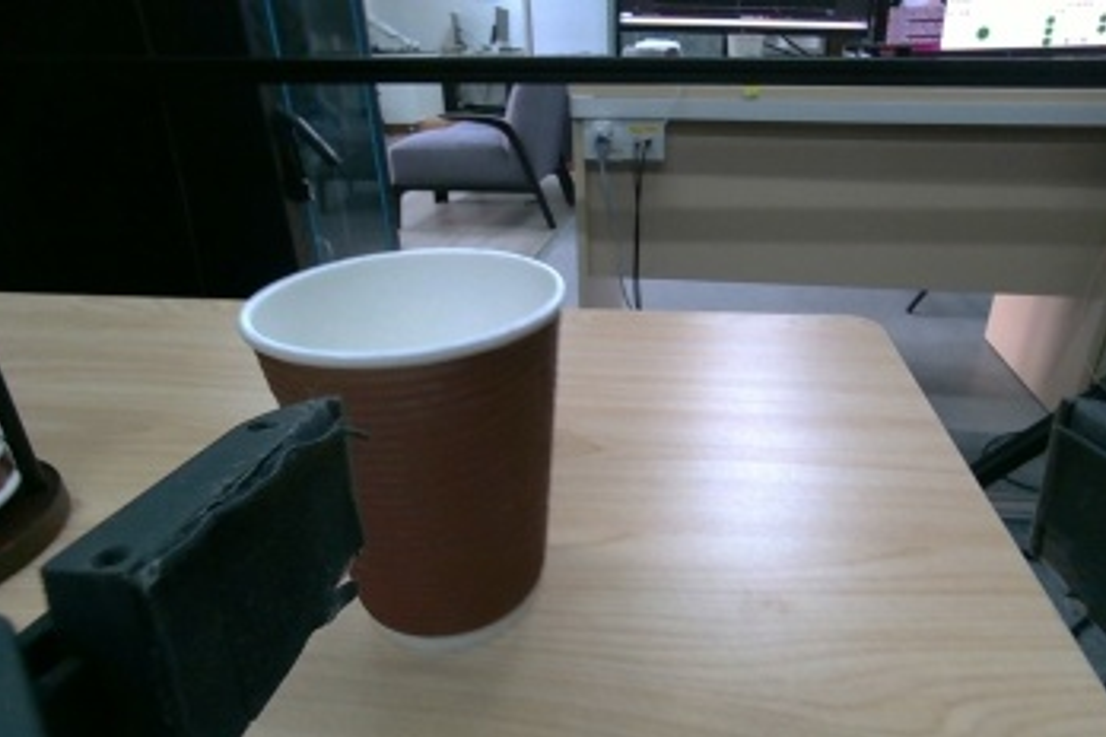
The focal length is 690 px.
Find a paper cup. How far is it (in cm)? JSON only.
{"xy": [414, 449], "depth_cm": 17.3}
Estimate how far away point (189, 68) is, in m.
1.094
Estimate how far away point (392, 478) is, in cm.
17.7
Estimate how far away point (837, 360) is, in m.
0.414
